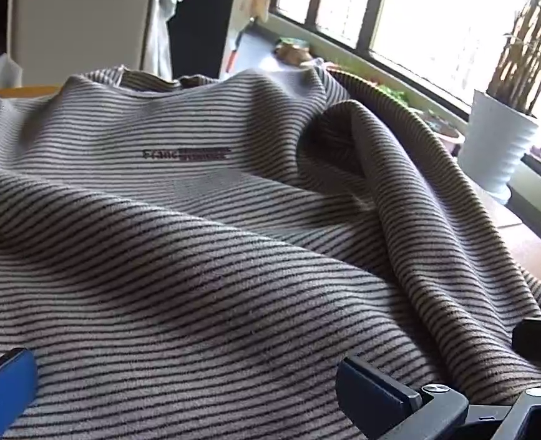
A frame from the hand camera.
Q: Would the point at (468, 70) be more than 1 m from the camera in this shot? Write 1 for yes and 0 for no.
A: 1
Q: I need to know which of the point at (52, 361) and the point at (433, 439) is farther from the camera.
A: the point at (52, 361)
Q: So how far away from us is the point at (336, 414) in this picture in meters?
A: 0.145 m
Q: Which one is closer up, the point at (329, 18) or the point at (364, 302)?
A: the point at (364, 302)
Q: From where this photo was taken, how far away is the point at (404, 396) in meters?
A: 0.106 m
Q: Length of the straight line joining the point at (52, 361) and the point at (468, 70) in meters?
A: 2.648 m
